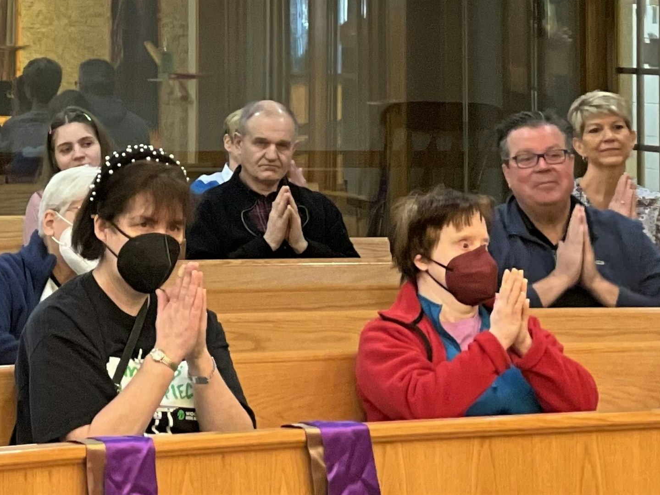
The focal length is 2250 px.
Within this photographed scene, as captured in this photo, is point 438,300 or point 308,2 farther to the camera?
point 308,2

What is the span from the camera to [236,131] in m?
8.82

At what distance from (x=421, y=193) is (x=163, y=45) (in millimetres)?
8118

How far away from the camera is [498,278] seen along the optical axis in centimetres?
600

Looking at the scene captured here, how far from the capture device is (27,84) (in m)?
12.6

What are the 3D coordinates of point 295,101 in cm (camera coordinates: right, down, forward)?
(-21, -88, 1360)

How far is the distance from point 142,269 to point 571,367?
0.99 m

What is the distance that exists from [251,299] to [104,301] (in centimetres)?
247

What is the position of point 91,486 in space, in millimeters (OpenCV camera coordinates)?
(-356, 358, 3363)

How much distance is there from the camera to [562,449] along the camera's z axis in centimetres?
392

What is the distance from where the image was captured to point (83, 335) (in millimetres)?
4131

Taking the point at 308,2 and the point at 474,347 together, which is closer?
the point at 474,347

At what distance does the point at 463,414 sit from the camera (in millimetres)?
4509

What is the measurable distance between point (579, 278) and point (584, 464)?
2516mm

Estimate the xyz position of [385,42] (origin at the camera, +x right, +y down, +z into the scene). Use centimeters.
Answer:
(34, -126, 1382)

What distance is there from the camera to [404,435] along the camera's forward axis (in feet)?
12.3

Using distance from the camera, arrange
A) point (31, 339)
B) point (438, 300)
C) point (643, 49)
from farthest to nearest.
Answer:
point (643, 49) → point (438, 300) → point (31, 339)

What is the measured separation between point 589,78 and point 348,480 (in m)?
9.75

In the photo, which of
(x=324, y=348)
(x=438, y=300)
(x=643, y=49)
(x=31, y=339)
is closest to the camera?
(x=31, y=339)

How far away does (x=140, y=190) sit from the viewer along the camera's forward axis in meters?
4.36

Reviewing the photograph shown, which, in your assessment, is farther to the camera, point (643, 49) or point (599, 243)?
point (643, 49)

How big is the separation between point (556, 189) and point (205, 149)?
6873mm

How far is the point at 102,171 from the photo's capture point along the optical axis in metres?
4.44
